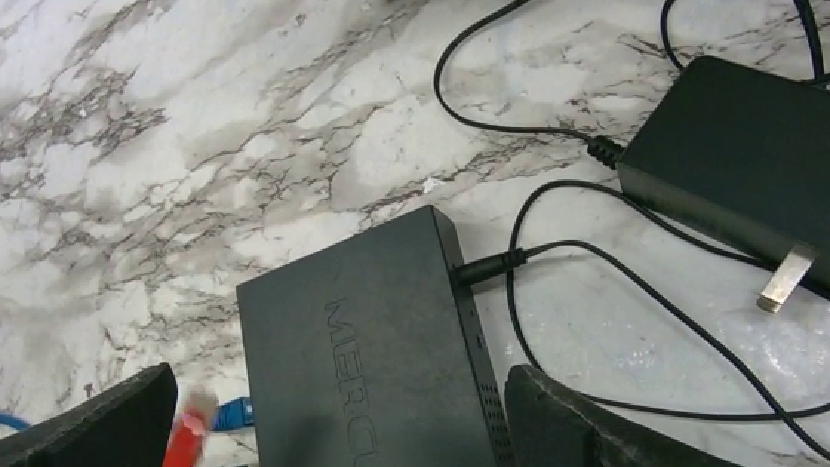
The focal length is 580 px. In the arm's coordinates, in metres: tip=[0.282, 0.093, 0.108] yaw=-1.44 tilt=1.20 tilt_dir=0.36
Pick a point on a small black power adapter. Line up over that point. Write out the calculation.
Small black power adapter: pixel (749, 151)
Going straight down, the gripper lands at: (443, 402)
Offset right in the picture ~ 0.104 m
Offset up in the picture ~ 0.066 m
Picture right, in the arm's axes = (cos(yaw), sin(yaw)) = (cos(-1.44), sin(-1.44)) = (0.130, -0.991)
Picture up, in the arm's axes = (-sin(yaw), cos(yaw)) = (0.991, 0.130)
Move = offset right * picture right + offset up * picture up = 0.104 * (0.130, -0.991) + 0.066 * (0.991, 0.130) = (0.079, -0.094) m
New position = tip + move = (0.282, 0.093) + (0.079, -0.094) = (0.361, -0.001) m
Length of the move = sqrt(0.079**2 + (-0.094)**2) = 0.123 m
Lined up before the move (within 0.02 m)? 0.123 >= 0.02, so no
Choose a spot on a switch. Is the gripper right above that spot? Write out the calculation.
Switch: pixel (386, 433)
Going straight down, the gripper lands at: (443, 402)
Offset right in the picture ~ -0.024 m
Offset up in the picture ~ -0.010 m
Picture right, in the arm's axes = (cos(yaw), sin(yaw)) = (cos(-1.44), sin(-1.44)) = (0.130, -0.991)
Picture up, in the arm's axes = (-sin(yaw), cos(yaw)) = (0.991, 0.130)
Move = offset right * picture right + offset up * picture up = -0.024 * (0.130, -0.991) + (-0.010) * (0.991, 0.130) = (-0.013, 0.022) m
New position = tip + move = (0.282, 0.093) + (-0.013, 0.022) = (0.269, 0.115) m
Length of the move = sqrt((-0.013)**2 + 0.022**2) = 0.026 m
Lined up (within 0.02 m)? 0.026 >= 0.02, so no
